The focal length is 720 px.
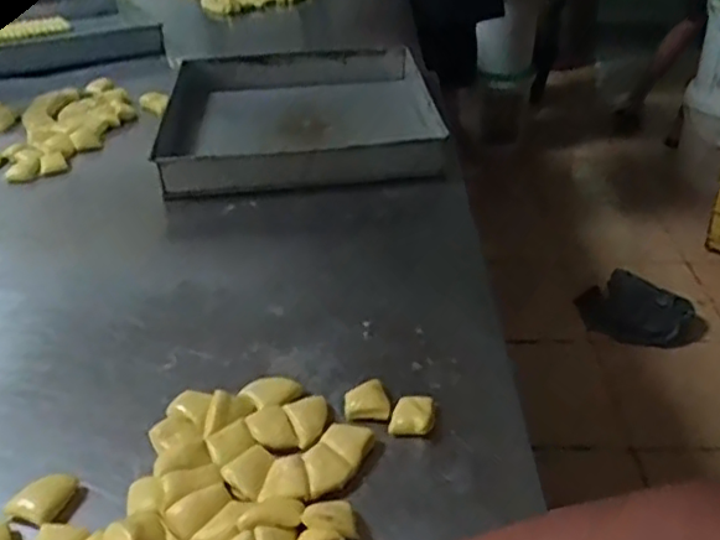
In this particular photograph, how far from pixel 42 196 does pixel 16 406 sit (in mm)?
441

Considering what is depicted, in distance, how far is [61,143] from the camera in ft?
3.637

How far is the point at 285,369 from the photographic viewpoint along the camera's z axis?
2.294 feet

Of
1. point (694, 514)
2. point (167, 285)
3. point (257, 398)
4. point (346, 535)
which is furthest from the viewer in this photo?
point (167, 285)

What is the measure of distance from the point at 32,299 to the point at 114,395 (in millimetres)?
221

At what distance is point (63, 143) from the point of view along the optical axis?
1.110 m

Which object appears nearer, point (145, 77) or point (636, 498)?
point (636, 498)

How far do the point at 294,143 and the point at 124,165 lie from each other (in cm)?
26.4

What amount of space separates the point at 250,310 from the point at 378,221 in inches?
8.68

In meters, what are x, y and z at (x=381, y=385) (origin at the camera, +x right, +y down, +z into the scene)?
(0.019, 0.105, 0.653)

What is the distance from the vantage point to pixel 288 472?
1.889ft

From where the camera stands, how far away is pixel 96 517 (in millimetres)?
568

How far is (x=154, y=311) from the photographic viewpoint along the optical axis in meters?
0.781

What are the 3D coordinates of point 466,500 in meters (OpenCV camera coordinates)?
(0.080, 0.174, 0.543)

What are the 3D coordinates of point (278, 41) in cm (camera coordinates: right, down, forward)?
(-22.1, -61.7, 195.0)

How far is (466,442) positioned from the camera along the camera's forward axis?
0.622m

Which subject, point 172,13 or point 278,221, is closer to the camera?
point 278,221

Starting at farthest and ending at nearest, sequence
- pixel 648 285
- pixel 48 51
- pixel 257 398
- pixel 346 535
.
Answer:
1. pixel 648 285
2. pixel 48 51
3. pixel 257 398
4. pixel 346 535

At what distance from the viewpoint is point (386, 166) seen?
1.004 meters

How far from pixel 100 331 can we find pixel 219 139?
56.8cm

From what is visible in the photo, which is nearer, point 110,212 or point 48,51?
point 110,212

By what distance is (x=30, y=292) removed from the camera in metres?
0.827

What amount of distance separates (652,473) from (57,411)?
1364 millimetres
